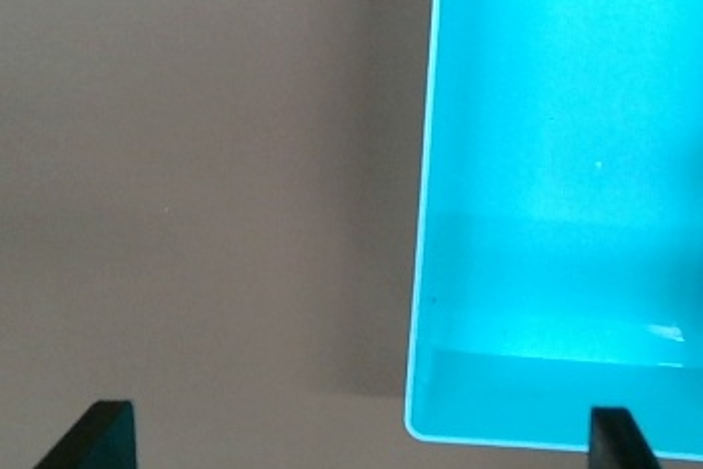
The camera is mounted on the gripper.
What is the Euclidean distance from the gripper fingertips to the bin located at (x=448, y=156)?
0.383 m, roughly.

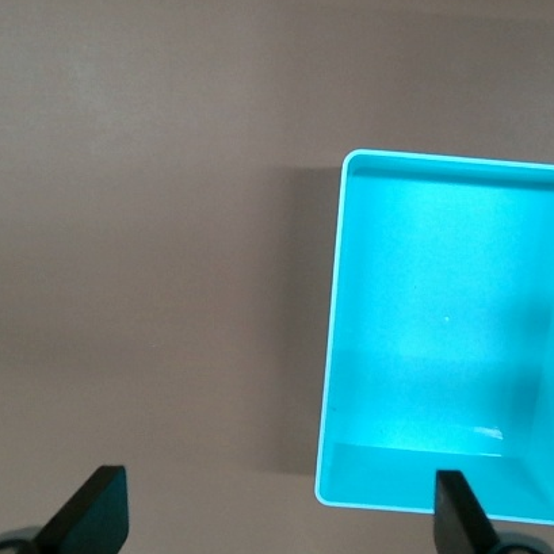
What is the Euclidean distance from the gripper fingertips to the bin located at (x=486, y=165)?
0.344 m, roughly.

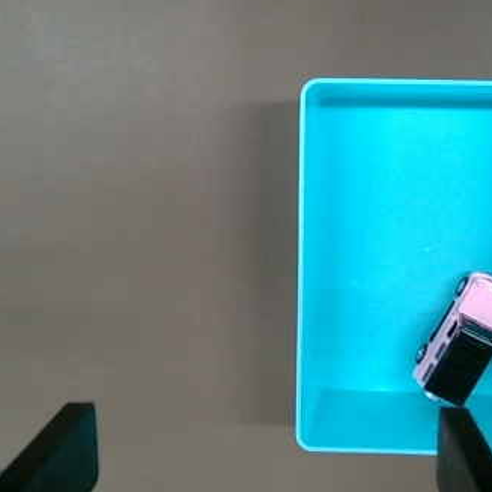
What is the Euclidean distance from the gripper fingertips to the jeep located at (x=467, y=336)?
0.396 m, roughly.

